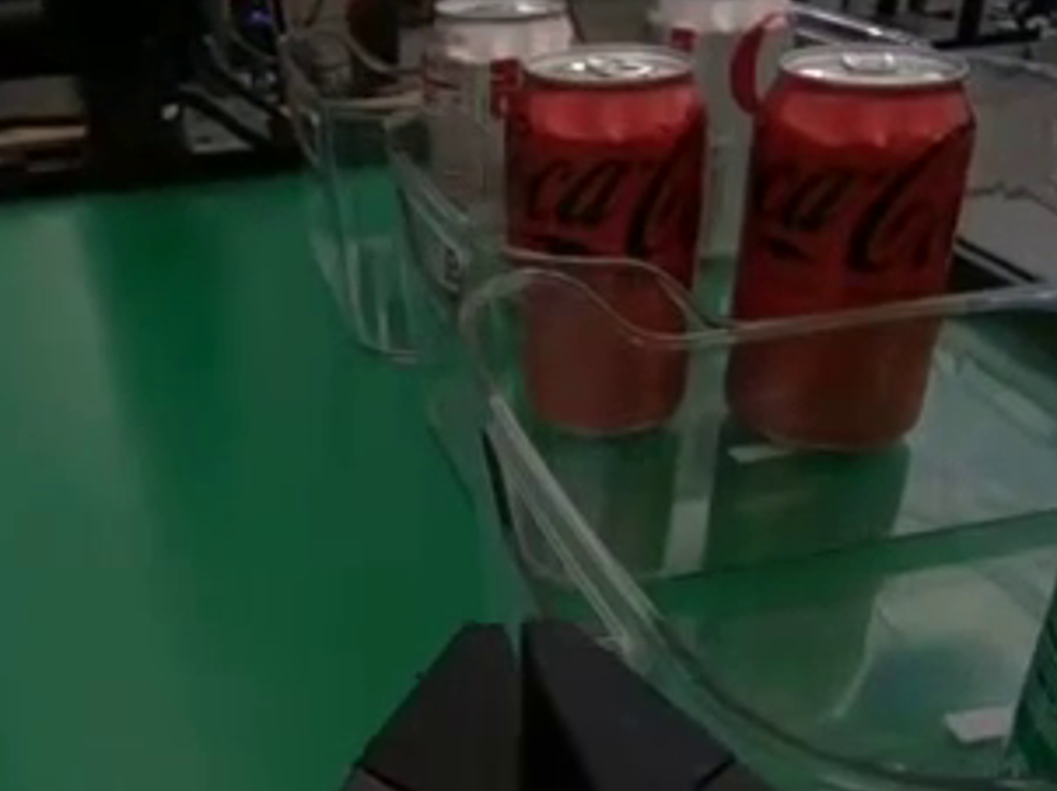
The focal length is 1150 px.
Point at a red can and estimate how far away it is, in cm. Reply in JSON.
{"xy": [610, 117], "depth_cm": 34.1}
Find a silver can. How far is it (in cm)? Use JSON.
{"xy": [719, 8], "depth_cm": 48.6}
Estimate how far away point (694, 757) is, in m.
0.08
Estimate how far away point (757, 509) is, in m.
0.36
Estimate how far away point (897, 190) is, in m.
0.33
